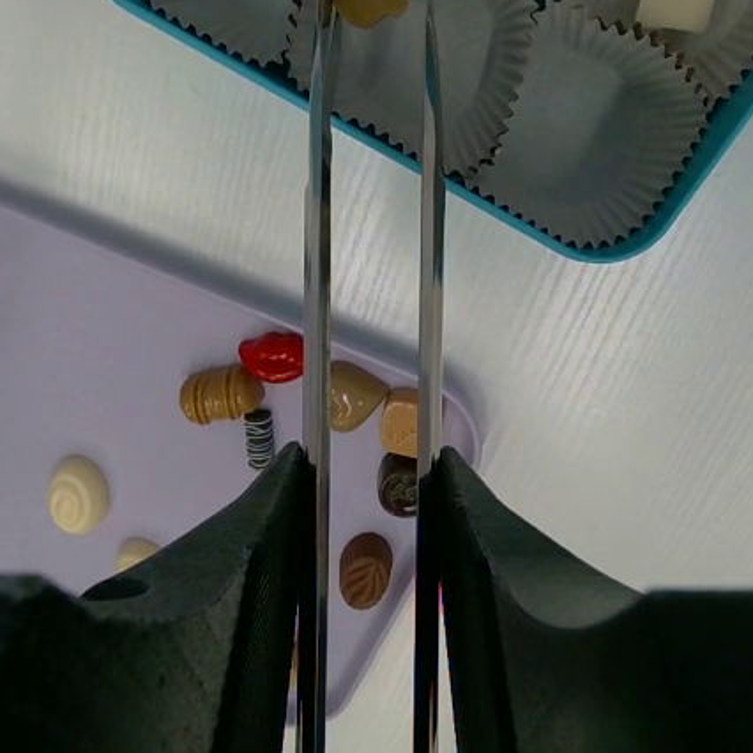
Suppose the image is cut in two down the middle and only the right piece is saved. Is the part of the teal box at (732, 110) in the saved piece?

Yes

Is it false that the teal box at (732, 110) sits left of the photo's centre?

Yes

